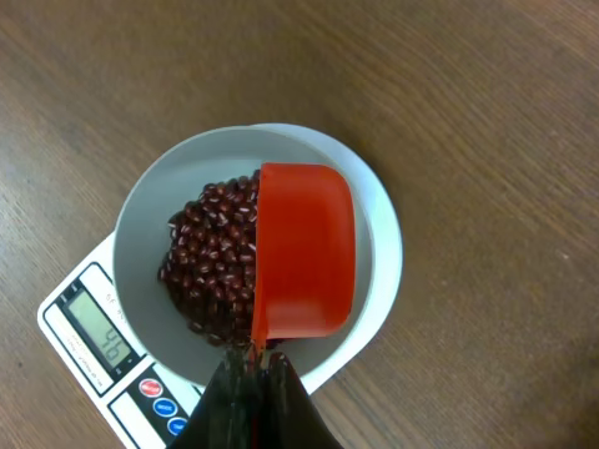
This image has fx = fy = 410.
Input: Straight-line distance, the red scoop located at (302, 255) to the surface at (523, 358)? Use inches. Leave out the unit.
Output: 8.5
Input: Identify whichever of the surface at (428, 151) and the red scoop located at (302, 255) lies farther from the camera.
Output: surface at (428, 151)
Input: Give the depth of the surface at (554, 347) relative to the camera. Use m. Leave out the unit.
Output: 0.254
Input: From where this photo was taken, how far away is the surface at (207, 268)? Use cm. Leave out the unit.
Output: 21.4
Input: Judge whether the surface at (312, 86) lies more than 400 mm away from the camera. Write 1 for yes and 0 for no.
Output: 0
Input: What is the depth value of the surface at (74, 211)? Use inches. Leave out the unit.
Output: 10.8
